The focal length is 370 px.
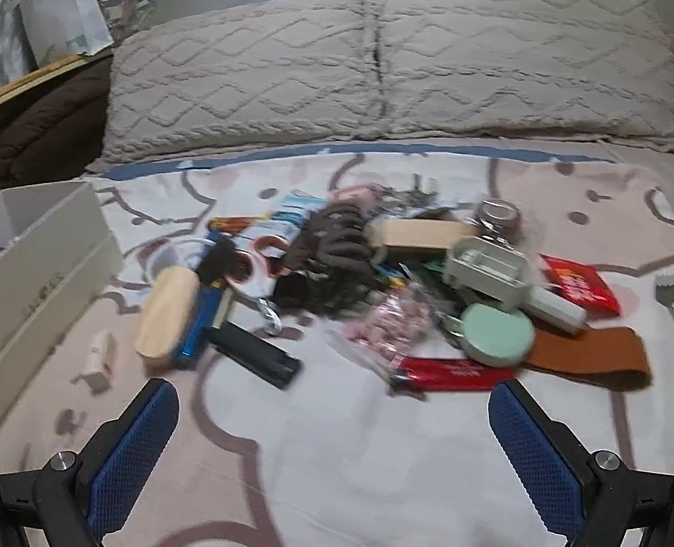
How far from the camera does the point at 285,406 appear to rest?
0.217 metres

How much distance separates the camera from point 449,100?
57.5 cm

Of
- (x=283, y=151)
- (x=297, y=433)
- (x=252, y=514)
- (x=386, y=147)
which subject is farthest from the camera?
(x=283, y=151)

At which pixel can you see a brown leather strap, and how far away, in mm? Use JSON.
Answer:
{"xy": [595, 352], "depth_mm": 193}

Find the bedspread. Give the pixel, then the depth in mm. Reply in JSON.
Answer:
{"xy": [333, 492], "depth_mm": 168}

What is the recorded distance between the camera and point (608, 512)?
45 mm

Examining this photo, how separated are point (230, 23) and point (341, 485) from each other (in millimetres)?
841

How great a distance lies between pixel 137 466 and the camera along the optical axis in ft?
0.243

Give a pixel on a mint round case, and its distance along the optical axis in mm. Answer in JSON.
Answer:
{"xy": [499, 334], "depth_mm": 213}

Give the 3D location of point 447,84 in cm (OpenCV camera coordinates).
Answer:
(19.7, -33.8, 57.4)

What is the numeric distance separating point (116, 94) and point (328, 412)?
0.871 metres

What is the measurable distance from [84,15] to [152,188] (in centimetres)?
63.9

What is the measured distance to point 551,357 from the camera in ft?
0.671

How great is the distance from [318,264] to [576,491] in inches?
8.68

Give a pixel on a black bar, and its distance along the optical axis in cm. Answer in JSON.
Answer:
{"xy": [252, 352], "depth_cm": 24.6}

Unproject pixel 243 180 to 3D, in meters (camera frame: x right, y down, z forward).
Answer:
(-0.126, -0.125, 0.472)

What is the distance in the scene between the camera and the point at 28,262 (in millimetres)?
259

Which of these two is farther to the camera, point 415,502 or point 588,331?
point 588,331

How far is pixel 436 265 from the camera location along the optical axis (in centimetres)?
27.5

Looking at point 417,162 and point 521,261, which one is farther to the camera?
point 417,162

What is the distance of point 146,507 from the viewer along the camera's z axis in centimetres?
16.3

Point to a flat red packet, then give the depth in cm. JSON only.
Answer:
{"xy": [452, 373], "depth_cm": 21.0}

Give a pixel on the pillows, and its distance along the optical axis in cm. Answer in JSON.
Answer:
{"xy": [392, 63], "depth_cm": 62.6}
